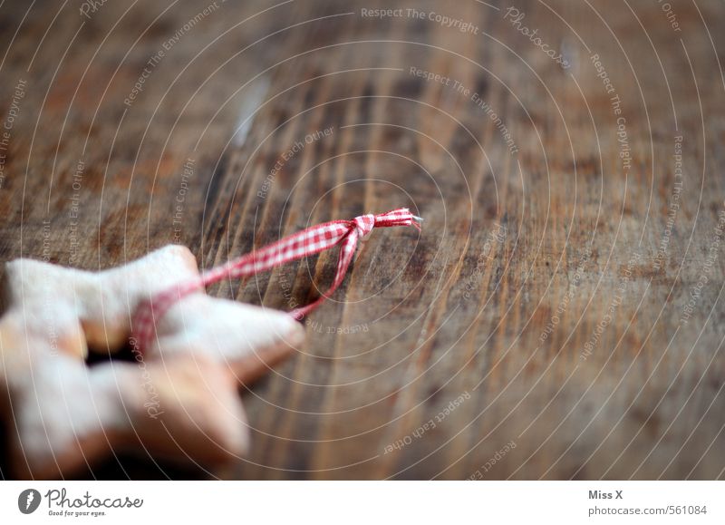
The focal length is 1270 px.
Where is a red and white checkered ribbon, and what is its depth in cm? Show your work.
Pixel: (275, 259)
Endpoints: (134, 319), (414, 216)
Span in the image = sqrt((414 - 134)^2 + (319 - 216)^2) = 298 px
True span: about 7.5 cm
Depth = focal length * true span / span in the image = 1270 * 7.5 / 298 = 32.0 cm
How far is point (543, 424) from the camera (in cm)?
29.0
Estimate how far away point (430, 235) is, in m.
0.329
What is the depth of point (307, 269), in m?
0.320
